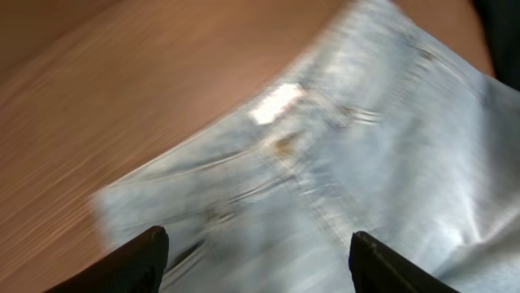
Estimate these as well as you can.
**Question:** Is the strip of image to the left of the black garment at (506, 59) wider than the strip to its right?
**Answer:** yes

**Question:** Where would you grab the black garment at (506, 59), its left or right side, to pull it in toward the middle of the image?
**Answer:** left

